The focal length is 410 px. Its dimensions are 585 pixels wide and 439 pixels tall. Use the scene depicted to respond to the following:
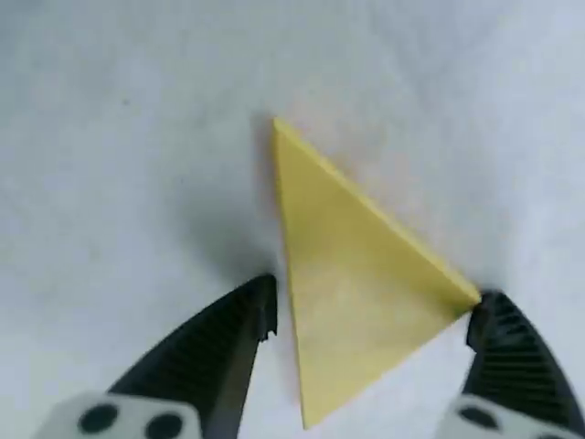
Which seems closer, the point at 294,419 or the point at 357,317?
the point at 357,317

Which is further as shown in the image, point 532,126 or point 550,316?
point 550,316

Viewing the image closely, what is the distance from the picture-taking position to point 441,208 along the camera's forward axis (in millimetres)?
112

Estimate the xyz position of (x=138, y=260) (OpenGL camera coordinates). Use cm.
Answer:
(-5.0, -1.2, -12.6)

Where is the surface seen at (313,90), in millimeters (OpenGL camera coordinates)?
(3, 31, -100)

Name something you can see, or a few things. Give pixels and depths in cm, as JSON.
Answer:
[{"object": "yellow triangle", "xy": [356, 275], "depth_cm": 12.2}, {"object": "table", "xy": [138, 137], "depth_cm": 10.8}]

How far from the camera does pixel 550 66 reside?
95 millimetres

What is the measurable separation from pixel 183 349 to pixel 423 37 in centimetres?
8.9

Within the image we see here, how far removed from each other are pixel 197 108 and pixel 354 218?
0.163ft

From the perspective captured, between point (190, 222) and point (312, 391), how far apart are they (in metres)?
0.07

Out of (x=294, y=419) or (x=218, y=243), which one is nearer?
(x=218, y=243)

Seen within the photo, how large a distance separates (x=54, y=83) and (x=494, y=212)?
11.8 cm

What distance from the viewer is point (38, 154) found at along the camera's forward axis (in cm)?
11.1

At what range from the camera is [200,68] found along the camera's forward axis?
3.90 inches

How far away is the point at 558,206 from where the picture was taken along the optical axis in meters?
0.11

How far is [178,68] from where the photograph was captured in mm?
99

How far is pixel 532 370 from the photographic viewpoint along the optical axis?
8.9 centimetres

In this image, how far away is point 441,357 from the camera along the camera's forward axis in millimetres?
137
